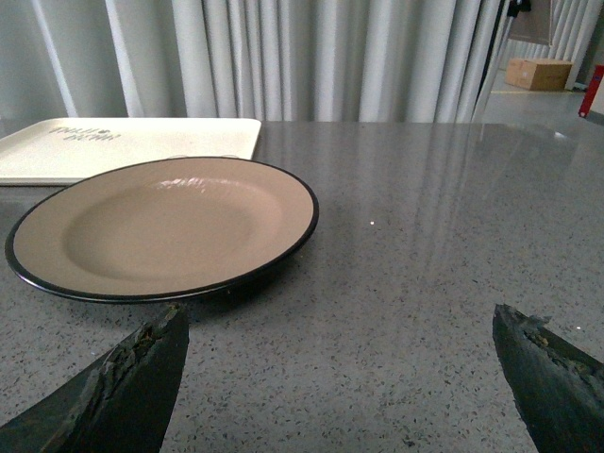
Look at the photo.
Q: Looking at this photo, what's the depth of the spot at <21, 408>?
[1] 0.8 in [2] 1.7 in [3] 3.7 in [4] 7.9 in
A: 4
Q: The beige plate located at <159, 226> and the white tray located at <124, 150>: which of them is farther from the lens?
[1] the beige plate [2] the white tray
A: 2
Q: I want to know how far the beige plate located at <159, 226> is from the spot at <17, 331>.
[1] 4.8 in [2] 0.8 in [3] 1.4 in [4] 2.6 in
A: 1
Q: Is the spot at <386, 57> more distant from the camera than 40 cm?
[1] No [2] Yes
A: 2
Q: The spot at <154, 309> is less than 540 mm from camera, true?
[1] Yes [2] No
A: 1
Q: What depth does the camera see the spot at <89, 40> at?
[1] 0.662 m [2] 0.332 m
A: 1
